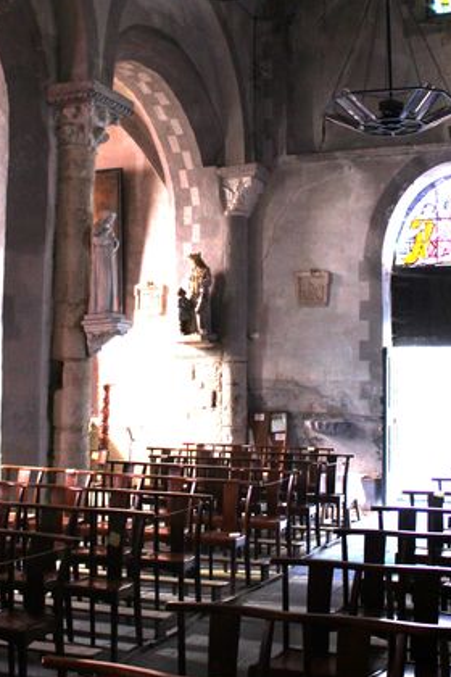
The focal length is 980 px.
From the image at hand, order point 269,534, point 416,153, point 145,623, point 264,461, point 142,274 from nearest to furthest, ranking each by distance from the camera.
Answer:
point 145,623
point 269,534
point 264,461
point 416,153
point 142,274

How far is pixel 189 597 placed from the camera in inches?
302

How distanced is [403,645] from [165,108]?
13.3 meters

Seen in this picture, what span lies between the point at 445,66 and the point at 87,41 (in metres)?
6.53

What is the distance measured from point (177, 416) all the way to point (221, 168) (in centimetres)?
415

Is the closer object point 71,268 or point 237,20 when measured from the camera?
point 71,268

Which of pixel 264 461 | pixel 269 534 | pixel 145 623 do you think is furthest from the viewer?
pixel 264 461

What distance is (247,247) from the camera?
53.2ft

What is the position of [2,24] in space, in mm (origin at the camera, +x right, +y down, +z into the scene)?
(-2492, -3496, 10678)

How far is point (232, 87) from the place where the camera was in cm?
1562

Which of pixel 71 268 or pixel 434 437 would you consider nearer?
pixel 71 268

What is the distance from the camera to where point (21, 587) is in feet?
17.7

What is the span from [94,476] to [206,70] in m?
8.57

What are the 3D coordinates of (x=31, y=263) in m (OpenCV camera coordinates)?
(-2.16, -0.83, 10.82)

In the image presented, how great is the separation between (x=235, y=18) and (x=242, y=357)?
547cm

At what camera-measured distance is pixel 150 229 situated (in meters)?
18.4

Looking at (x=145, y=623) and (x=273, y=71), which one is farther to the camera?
(x=273, y=71)

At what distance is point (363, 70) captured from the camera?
15.6 m

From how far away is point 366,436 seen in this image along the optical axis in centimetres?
1525

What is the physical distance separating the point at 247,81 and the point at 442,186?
3594mm

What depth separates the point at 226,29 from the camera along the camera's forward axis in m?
15.1

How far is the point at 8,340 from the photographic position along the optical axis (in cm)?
1065

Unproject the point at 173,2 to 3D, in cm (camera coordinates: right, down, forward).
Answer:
(-78, -498, 1421)
